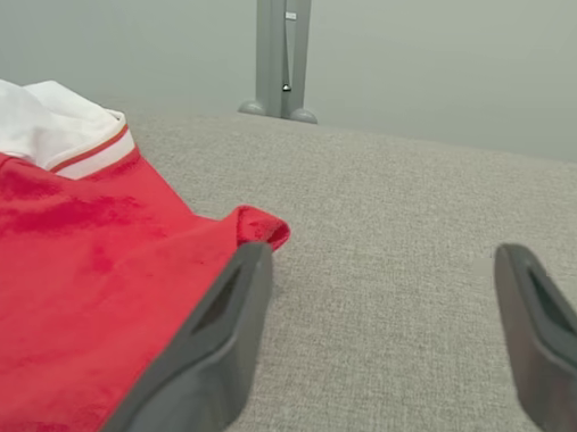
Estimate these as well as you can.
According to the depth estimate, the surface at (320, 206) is 0.318 m from the camera.
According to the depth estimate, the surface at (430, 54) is 0.684 m from the camera.
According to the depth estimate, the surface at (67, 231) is 0.257 m from the camera.
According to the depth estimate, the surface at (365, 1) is 0.669 m from the camera.
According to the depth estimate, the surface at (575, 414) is 0.065 m from the camera.
